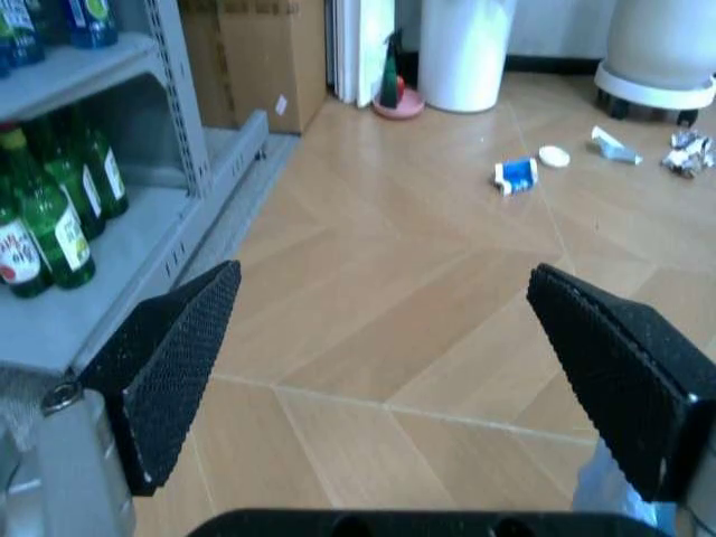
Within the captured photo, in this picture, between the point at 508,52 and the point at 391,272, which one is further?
the point at 508,52

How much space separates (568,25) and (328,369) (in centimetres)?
181.7

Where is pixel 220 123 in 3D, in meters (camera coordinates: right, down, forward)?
(-0.510, -0.422, 1.373)

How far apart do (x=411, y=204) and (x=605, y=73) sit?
1.063m

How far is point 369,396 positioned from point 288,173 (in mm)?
693

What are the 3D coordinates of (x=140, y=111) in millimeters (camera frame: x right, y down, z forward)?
(-508, -284, 849)

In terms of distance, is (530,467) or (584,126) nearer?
(530,467)

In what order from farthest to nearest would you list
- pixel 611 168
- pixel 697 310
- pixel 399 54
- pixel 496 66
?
pixel 399 54 → pixel 496 66 → pixel 611 168 → pixel 697 310

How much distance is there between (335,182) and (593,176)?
31.96 inches

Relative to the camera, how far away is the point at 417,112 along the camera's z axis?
1.448m

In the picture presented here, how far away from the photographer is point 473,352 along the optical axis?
2.267 feet

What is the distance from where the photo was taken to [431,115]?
144.9 cm

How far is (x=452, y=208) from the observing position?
101.4 cm

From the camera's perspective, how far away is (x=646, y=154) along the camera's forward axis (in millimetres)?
1214

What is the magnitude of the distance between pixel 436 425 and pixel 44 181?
2.437 ft

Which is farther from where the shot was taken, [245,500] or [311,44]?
[311,44]

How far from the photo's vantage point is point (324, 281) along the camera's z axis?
828 millimetres

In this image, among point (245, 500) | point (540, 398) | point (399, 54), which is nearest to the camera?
point (245, 500)

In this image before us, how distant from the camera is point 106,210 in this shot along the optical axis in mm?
804

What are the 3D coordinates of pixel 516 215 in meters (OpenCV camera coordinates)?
(0.445, -0.115, 0.989)

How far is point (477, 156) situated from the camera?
4.009 feet

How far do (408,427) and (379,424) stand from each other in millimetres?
48

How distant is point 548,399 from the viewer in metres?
0.623
